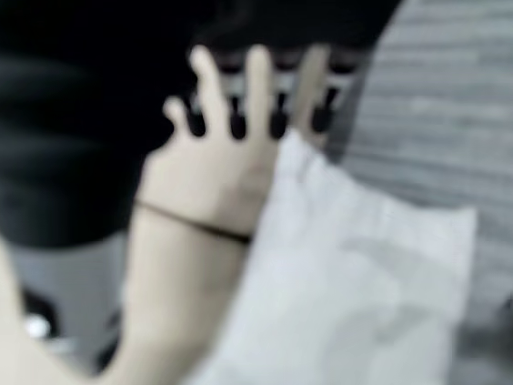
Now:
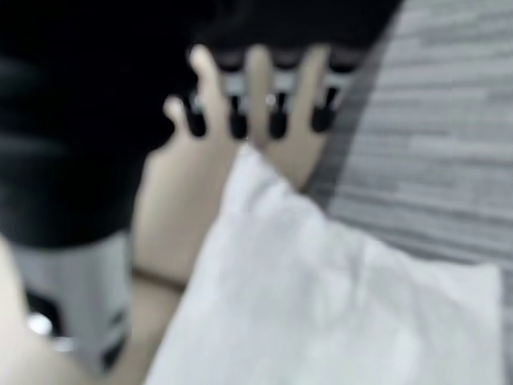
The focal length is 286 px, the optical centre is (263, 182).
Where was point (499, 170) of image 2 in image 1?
[483, 131]
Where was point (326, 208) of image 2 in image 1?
[338, 166]
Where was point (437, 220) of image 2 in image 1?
[432, 174]
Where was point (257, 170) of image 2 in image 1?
[300, 149]
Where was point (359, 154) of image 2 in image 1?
[366, 115]
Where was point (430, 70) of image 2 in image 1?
[430, 31]
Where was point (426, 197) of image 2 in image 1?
[423, 155]
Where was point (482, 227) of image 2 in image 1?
[466, 179]
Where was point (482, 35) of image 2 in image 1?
out of view
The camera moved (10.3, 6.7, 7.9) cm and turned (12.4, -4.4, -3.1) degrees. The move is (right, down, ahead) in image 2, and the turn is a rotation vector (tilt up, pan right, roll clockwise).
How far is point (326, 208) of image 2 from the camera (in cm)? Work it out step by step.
Same point in image 1: (338, 166)
Lens distortion: small
Without the rotation = (338, 166) rotated by (-12.4, 4.4, 3.1) degrees = (362, 234)
Shift in x = 362 - 326 = 36 px
Pixels from centre = 362 - 263 = 99 px
Depth = (focal length · move right - pixels from centre · move ahead) / shift = (286 · 10.3 - 99 · 7.9) / 36 = (2945.8 - 782.1) / 36 = 2163.7 / 36 = 60.1 cm
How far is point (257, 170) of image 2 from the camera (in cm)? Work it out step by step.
Same point in image 1: (300, 149)
Lens distortion: small
Without the rotation = (300, 149) rotated by (-12.4, 4.4, 3.1) degrees = (323, 214)
Shift in x = 323 - 257 = 66 px
Pixels from centre = 323 - 263 = 60 px
Depth = (focal length · move right - pixels from centre · move ahead) / shift = (286 · 10.3 - 60 · 7.9) / 66 = (2945.8 - 474) / 66 = 2471.8 / 66 = 37.5 cm
